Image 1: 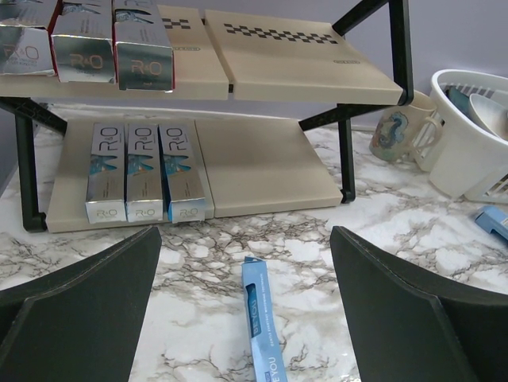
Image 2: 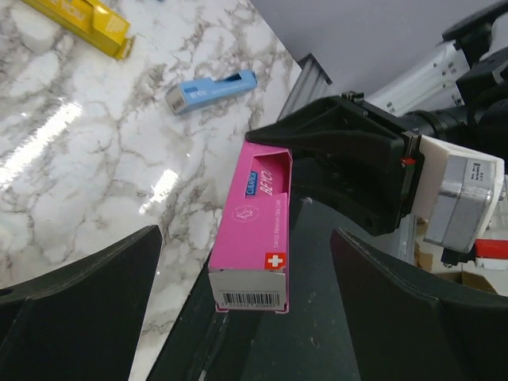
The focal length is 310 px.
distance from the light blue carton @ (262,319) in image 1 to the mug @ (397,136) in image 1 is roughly 49.5 cm
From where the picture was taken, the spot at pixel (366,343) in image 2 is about 10.0 cm away.
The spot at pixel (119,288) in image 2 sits 10.6 cm from the camera.
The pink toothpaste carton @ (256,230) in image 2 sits 16.0 cm from the camera.
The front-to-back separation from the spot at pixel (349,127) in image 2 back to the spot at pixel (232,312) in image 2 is 20.3 cm.
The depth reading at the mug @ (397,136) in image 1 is 65.5 cm.
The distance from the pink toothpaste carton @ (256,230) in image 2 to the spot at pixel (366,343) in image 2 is 7.6 cm.
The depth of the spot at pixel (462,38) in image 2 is 43.9 cm.
